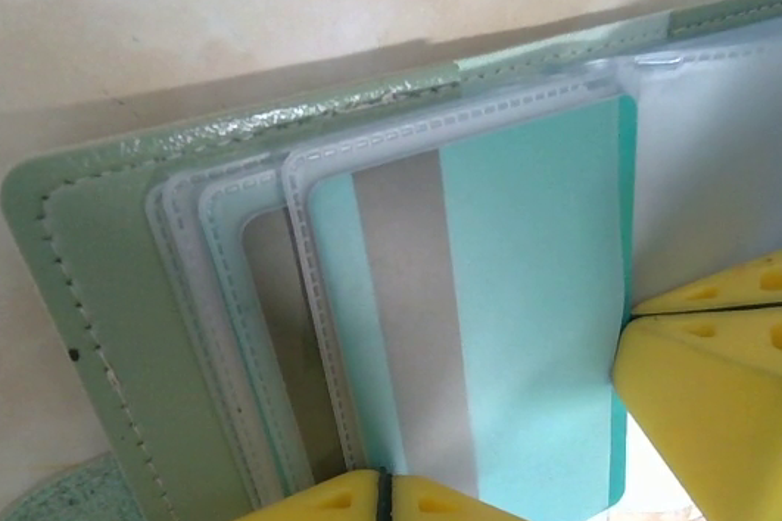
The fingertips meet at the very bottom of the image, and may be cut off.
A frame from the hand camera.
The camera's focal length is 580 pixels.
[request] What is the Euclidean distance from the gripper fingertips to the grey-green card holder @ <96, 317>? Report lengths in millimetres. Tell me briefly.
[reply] About 53mm.
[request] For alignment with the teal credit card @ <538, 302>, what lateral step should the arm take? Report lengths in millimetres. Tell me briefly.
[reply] It's 25mm to the right.
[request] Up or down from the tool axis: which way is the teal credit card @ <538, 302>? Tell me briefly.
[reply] It's up in the gripper's frame.
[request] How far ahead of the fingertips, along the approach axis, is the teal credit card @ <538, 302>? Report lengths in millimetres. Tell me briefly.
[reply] Close to 16mm.
